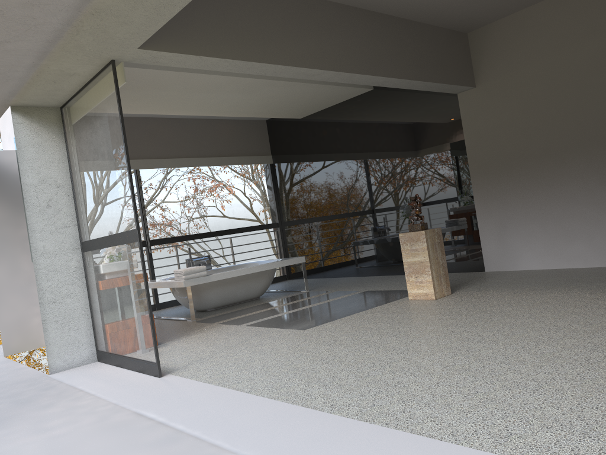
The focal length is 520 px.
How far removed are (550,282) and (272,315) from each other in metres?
2.89

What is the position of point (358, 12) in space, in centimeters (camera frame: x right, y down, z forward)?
(56, -210, 525)

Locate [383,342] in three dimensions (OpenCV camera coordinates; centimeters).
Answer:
(59, 87, 380)

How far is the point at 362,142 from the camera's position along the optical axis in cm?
806

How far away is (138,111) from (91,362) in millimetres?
3602

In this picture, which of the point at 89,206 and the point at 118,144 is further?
the point at 89,206

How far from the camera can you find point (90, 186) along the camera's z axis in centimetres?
671

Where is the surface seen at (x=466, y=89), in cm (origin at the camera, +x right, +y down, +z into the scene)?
(206, -166, 659)

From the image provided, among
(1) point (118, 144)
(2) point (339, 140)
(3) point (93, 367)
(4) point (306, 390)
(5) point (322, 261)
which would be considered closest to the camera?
(4) point (306, 390)

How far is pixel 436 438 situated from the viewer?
2076mm

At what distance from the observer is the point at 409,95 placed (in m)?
7.32

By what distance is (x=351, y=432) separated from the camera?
2268 mm

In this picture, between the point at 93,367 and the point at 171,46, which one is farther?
the point at 93,367

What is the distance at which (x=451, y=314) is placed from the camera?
4.39m

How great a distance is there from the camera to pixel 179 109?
7.27 metres

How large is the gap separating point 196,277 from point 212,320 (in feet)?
1.98

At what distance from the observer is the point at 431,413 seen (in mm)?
2336

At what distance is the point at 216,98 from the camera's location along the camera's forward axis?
6.99m

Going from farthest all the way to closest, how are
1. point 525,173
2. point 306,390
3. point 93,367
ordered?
point 525,173 > point 93,367 > point 306,390

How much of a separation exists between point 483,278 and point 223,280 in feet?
10.7

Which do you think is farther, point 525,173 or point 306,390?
point 525,173

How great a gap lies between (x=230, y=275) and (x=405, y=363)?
387 centimetres

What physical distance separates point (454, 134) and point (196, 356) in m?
4.45
